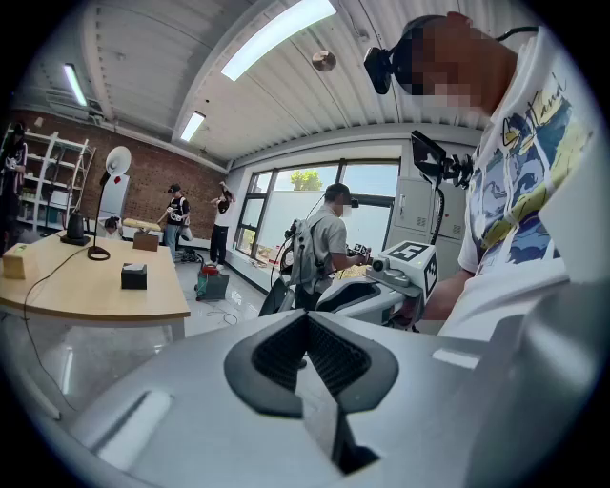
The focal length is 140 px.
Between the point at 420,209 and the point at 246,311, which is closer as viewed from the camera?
the point at 420,209

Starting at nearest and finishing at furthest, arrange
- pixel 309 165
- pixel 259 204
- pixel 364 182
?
pixel 364 182
pixel 309 165
pixel 259 204

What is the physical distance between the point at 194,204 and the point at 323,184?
143.65 inches

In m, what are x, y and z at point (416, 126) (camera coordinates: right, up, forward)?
(1.401, 1.456, 1.233)

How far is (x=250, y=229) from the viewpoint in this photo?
3.371m

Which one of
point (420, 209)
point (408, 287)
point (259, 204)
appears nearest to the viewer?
point (408, 287)

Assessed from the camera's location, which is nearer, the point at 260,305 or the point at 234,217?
the point at 260,305

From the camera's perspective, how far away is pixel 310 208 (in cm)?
249.1

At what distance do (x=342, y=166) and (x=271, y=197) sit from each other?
169.8 centimetres

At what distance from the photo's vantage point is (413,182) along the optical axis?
1.002 meters

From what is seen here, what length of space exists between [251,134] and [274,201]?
1.495m

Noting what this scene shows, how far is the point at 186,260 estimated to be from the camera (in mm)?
2622

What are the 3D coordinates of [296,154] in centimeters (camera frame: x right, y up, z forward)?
(-15.8, 162.7, 243.8)

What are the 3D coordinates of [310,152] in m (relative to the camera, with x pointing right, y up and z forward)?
(0.085, 1.550, 2.265)

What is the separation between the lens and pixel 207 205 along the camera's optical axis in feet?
12.315

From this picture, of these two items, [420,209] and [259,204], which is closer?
[420,209]

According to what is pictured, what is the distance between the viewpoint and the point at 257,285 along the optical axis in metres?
2.565

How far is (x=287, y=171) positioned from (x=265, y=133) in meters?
0.903

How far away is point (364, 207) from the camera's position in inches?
77.71

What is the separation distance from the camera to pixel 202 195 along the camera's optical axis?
358.1 centimetres

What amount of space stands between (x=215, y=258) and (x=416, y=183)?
12.174 ft

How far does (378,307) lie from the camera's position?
15.2 cm

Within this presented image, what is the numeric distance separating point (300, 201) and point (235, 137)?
2.085 meters
